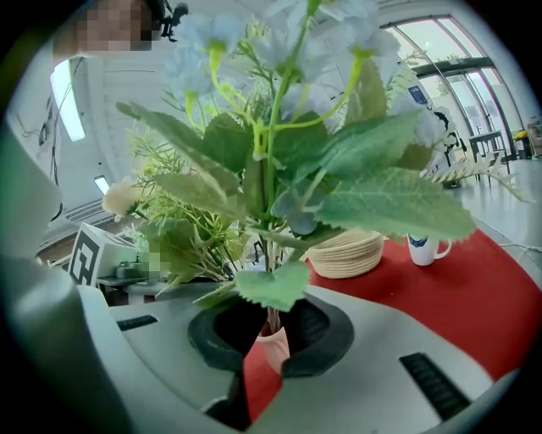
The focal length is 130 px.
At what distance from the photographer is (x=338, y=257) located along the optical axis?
11.14 inches

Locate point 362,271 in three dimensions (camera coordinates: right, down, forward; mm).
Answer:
(219, 133, 261)

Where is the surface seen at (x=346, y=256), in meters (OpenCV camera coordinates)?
(0.174, 0.093, 0.271)

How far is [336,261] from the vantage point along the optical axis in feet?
0.942

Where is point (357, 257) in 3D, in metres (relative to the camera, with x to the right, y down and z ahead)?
(0.200, 0.094, 0.262)

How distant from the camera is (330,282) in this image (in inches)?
11.58

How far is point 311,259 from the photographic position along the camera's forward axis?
0.358 meters

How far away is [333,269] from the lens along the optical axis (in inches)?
11.62

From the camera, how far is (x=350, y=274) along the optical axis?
27.1 centimetres

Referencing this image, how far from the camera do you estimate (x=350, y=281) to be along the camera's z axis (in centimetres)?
26.5

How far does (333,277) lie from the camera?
0.299 meters

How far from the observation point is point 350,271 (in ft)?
0.888
